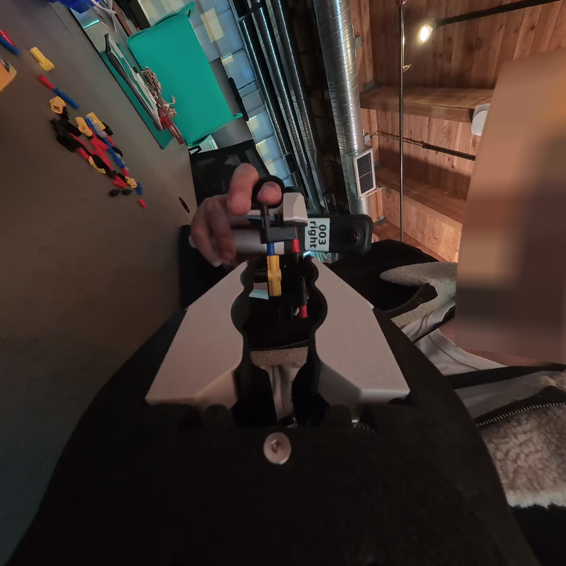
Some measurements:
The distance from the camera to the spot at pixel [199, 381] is 67 mm.
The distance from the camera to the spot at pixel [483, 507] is 45 mm.
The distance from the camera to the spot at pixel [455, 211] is 3115 mm.
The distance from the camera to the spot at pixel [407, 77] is 3081 mm.
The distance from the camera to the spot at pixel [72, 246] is 152 mm.
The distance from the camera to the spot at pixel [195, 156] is 1229 mm.
